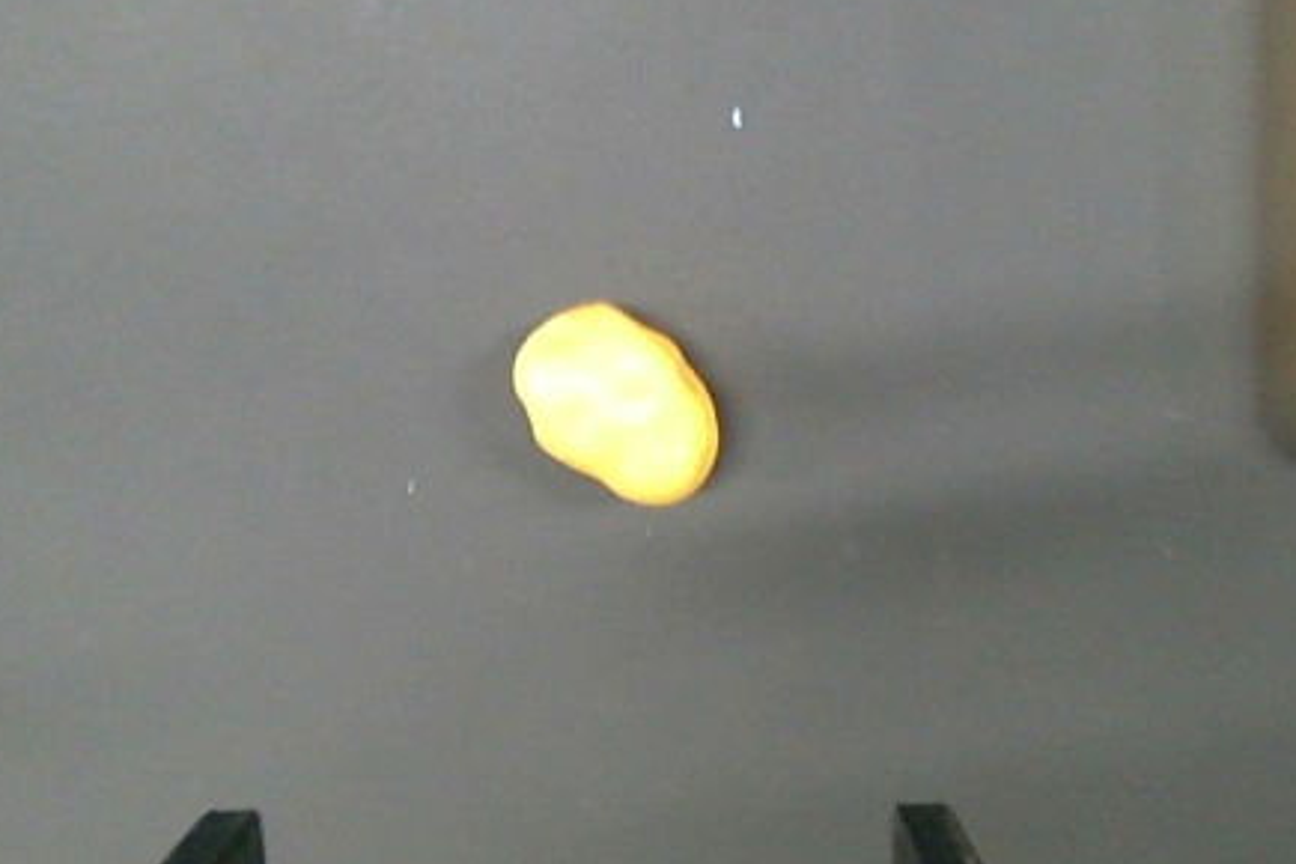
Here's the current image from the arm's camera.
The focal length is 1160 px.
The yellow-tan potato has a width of 9.2 cm.
